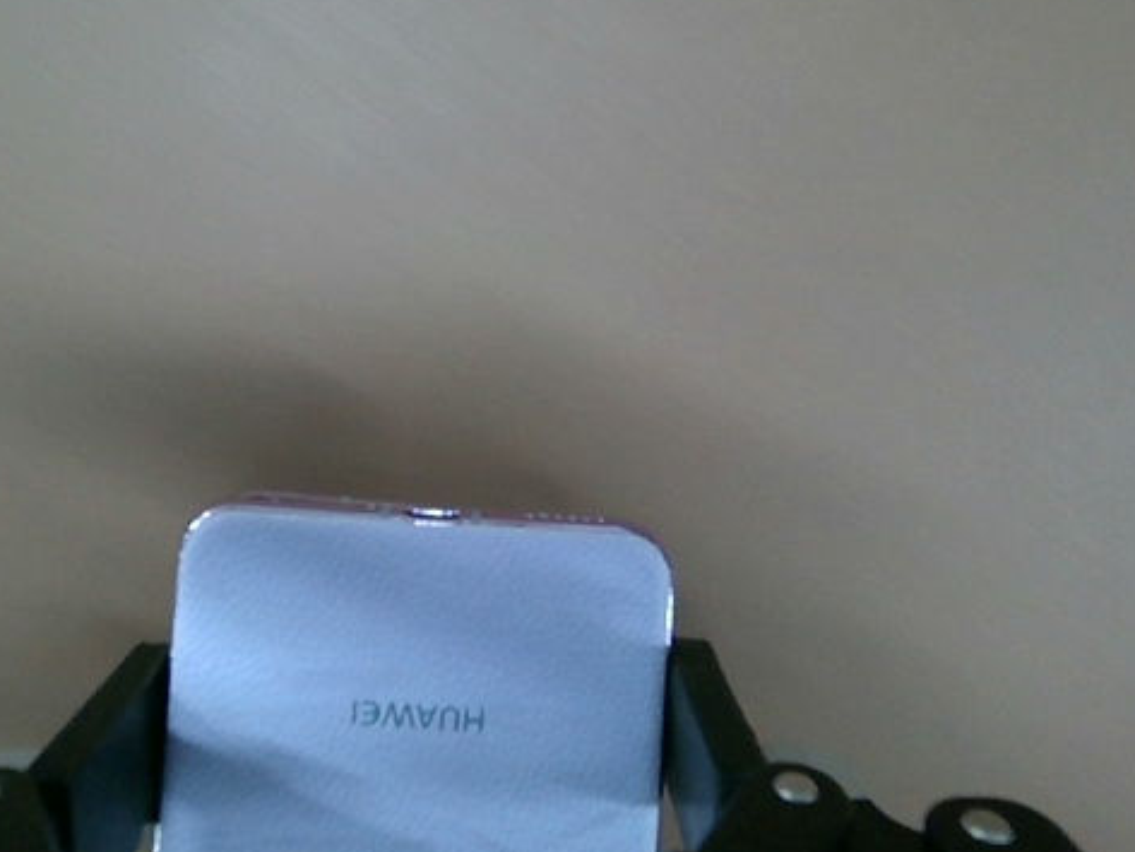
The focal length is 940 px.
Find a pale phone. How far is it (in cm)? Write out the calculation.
Location: (414, 696)
Opposite edges: (173, 688), (662, 719)
Size in pixels = sqrt((662 - 173)^2 + (719 - 688)^2) = 490 px
Actual size ≈ 7.1 cm
Depth = focal length * actual size / size in pixels = 940 * 7.1 / 490 = 13.6 cm
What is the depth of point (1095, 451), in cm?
21.3
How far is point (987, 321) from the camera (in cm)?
20.9
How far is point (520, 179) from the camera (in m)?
0.200
